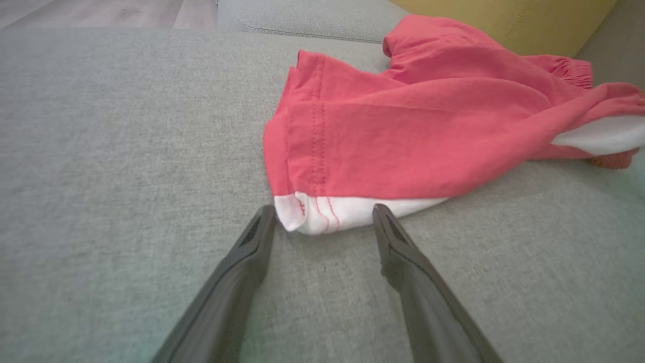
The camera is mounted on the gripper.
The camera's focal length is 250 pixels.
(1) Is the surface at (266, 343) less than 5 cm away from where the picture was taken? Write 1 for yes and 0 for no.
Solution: 0
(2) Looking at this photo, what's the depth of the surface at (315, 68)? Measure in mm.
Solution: 162 mm
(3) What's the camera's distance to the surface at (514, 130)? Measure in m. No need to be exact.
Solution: 0.15 m
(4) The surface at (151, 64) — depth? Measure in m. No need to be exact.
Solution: 0.17 m
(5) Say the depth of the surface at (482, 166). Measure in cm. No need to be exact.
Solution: 13 cm
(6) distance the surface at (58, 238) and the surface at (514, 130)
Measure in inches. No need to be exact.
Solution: 9 in
